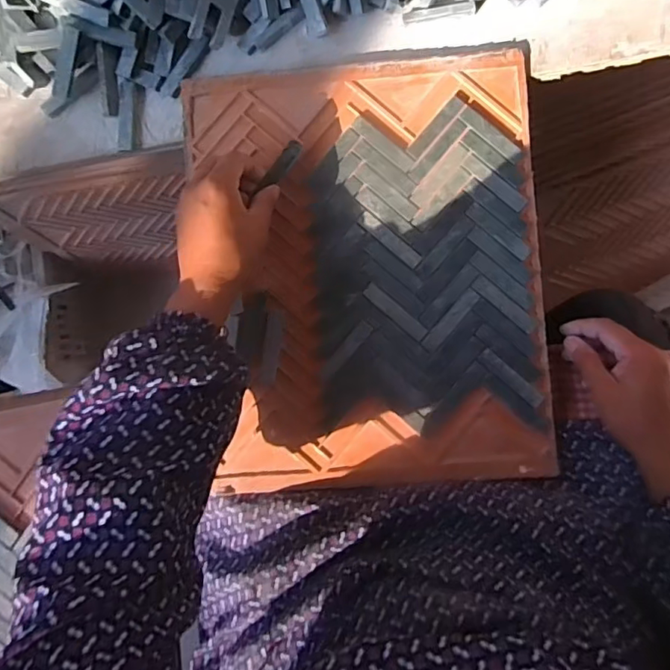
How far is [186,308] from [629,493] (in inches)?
14.46

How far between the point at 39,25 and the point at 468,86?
1.226 feet

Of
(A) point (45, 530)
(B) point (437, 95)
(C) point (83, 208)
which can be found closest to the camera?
(A) point (45, 530)

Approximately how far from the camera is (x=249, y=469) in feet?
1.58

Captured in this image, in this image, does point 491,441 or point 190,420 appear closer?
point 190,420

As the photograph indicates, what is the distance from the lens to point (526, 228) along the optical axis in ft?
1.41

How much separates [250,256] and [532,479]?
292 mm

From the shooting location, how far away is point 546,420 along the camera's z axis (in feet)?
1.46

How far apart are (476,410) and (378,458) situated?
0.09m

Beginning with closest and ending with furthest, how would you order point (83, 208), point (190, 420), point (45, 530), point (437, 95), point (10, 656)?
point (10, 656)
point (45, 530)
point (190, 420)
point (437, 95)
point (83, 208)

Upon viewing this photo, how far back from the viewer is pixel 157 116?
0.47m

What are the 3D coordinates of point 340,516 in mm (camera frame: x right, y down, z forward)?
(7, 143, 455)

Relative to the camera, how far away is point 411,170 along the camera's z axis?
43.4 cm

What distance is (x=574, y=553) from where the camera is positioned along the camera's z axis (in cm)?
40.8

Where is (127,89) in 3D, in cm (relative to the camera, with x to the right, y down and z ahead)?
(-18.3, -21.9, 46.1)

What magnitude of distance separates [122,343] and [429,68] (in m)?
0.33

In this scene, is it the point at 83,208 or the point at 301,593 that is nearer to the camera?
the point at 301,593

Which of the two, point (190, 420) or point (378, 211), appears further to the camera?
point (378, 211)

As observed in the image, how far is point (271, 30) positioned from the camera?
0.45 metres

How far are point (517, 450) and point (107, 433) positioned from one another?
12.13 inches

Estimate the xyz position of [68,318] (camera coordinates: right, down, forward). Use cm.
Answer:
(-41.9, -3.2, 87.8)

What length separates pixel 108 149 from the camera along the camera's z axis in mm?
471

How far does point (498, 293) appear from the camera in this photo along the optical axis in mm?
438
